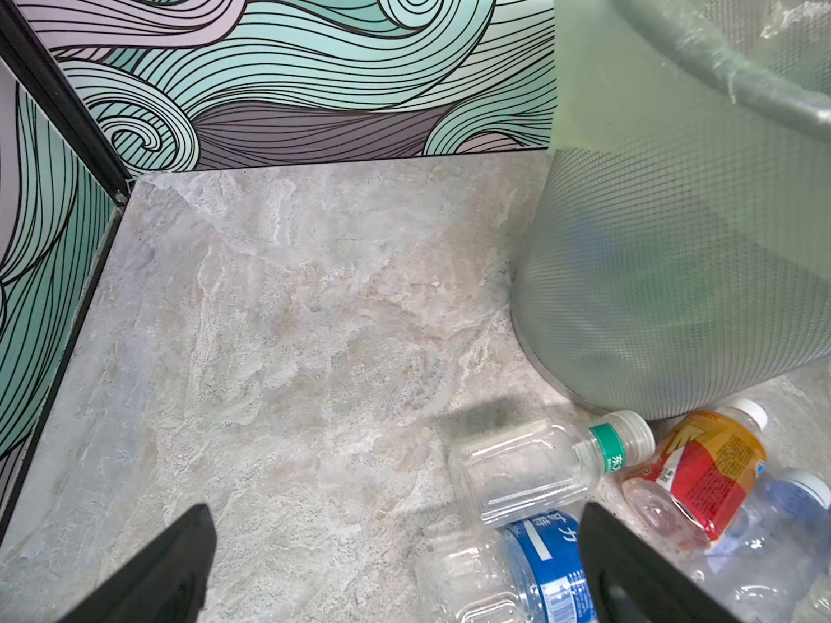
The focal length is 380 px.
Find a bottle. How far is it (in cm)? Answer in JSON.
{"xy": [533, 482], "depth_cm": 30.3}
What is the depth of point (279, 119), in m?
0.50
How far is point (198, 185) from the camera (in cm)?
50.5
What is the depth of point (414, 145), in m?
0.55
